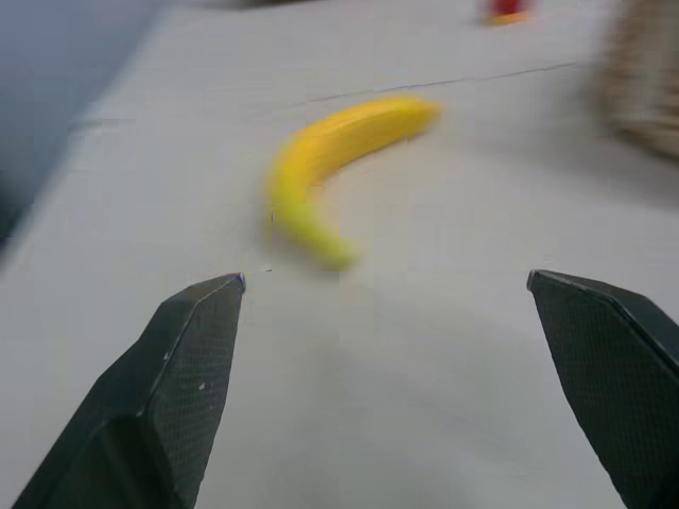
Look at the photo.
<question>I want to know how far the spot at (622, 460) is from the camera. (in centimetres) Number only.</question>
<answer>6.9</answer>
<question>Can you tell how far the spot at (422, 146) is from the camera in centimetres? Number only.</question>
<answer>27.5</answer>
<question>Quick one: depth of the spot at (626, 340) in centimetres? Number only.</question>
<answer>6.8</answer>
<question>Given the spot at (348, 297) and the spot at (639, 302), return the one closer to the camera.</question>
<answer>spot at (639, 302)</answer>
<question>Find the distance between the spot at (295, 105) and the camera. (in centimetres) Number only.</question>
<answer>34.1</answer>
